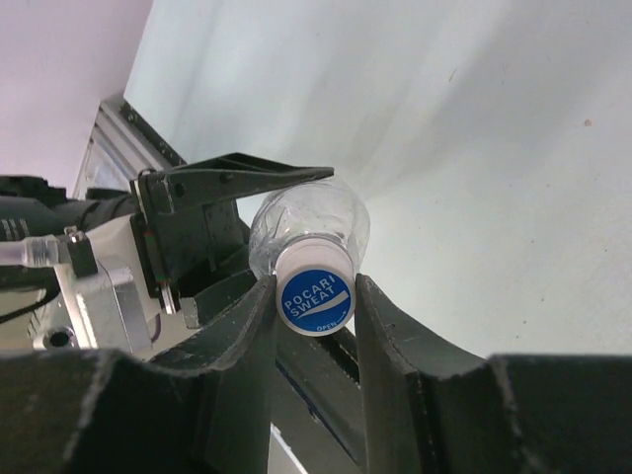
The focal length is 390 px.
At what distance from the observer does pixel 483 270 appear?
0.299 metres

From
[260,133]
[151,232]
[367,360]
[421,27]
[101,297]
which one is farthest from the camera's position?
[260,133]

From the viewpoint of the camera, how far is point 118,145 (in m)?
0.620

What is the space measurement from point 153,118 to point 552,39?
1.680ft

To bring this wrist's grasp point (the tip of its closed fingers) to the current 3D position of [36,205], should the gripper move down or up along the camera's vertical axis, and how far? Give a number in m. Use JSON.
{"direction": "up", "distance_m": 0.036}

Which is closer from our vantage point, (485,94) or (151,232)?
(151,232)

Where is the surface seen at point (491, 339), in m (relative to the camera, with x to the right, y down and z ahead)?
(0.132, 0.077, 0.296)

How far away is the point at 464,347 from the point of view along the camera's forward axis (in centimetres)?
30.7

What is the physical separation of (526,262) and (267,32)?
1.184ft

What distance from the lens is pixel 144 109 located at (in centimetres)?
58.5

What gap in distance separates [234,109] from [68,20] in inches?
12.60

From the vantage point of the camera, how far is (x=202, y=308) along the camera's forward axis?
0.731 ft

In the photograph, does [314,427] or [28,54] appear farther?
[28,54]

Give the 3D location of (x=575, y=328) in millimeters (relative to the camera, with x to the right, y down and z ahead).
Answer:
(176, 61, 263)

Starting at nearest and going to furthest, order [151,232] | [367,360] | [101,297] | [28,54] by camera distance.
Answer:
[367,360]
[101,297]
[151,232]
[28,54]

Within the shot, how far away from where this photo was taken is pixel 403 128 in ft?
1.105

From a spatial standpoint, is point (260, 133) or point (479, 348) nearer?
point (479, 348)

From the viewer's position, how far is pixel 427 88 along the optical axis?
324 millimetres

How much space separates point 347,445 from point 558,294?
9.19 inches

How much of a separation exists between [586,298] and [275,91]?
35.0cm

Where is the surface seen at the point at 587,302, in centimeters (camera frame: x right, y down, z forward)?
(18.1, 4.3, 25.9)

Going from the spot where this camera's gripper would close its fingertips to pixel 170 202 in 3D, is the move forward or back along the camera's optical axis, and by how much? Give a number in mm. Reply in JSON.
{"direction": "forward", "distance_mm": 53}

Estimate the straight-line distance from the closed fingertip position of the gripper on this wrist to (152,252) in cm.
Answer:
11.1

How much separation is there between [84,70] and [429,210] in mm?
598

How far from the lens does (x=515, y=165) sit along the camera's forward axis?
284mm

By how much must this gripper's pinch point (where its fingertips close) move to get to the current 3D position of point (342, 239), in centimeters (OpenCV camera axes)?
(1.0, -1.7, 0.9)

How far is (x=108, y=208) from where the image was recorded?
0.250m
